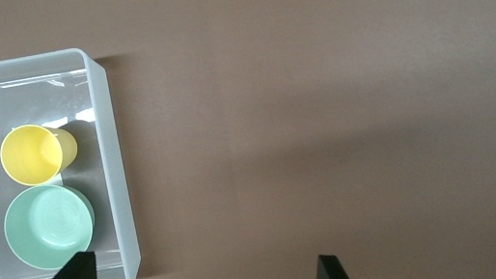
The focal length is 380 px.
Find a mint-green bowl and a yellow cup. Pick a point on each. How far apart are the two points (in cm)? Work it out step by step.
Mint-green bowl: pixel (49, 218), depth ~ 55.3 cm
Yellow cup: pixel (37, 153), depth ~ 52.0 cm
Gap in the image plane ~ 9.9 cm
Depth gap = 55.3 - 52.0 = 3.3 cm
Straight-line distance = sqrt(gap in the image plane**2 + depth gap**2) = sqrt(9.9**2 + 3.3**2) = 10.4 cm
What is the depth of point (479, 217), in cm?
57.2
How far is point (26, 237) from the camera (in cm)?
53.5
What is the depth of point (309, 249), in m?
0.569
